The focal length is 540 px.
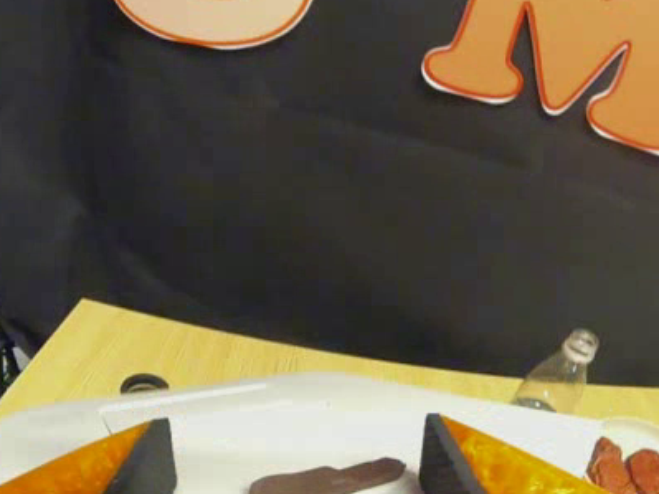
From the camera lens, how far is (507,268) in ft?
2.012

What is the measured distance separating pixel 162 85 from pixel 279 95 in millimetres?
142

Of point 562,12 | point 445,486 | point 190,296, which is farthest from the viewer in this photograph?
point 190,296

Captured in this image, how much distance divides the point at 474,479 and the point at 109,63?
629 mm

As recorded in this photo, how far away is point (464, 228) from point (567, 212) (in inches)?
4.92

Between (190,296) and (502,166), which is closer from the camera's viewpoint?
(502,166)

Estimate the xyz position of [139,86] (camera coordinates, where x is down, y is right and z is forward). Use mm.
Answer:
(-214, -223, 567)

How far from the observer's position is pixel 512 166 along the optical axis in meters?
0.549

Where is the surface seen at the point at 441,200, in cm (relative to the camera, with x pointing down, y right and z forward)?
(-5.8, 12.5, 57.6)

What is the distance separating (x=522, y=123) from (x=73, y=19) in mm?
560

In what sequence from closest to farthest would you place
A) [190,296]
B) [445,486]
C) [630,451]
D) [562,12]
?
1. [445,486]
2. [562,12]
3. [630,451]
4. [190,296]

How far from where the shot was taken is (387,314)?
661 mm

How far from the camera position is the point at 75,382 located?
0.524m

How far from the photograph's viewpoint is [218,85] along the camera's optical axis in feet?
1.787

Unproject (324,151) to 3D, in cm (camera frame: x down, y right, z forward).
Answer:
(-11.7, -0.5, 56.1)

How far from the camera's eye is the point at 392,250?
61.3cm

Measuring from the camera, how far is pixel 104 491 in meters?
0.103

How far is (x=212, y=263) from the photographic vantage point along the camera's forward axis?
0.662m

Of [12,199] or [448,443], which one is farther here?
[12,199]

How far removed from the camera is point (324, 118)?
0.544m

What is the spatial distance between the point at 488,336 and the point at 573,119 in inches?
13.06

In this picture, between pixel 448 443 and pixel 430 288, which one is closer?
pixel 448 443

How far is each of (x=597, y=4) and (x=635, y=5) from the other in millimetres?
48
